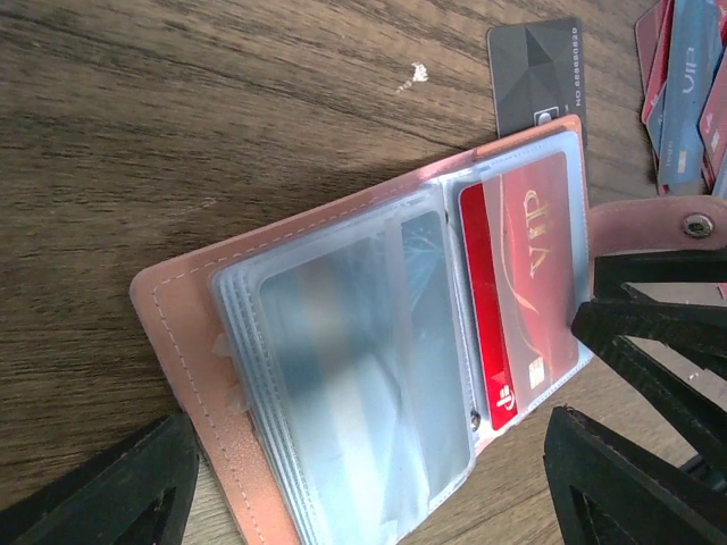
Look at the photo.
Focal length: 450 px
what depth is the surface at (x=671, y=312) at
6 inches
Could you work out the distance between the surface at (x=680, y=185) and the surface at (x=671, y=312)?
5 inches
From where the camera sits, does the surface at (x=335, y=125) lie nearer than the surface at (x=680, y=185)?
yes
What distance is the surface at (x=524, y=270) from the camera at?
6 inches
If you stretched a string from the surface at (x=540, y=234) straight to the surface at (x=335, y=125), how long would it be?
3 inches
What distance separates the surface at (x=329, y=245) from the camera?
4 inches
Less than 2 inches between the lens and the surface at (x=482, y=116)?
no
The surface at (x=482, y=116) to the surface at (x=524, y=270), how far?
2 inches
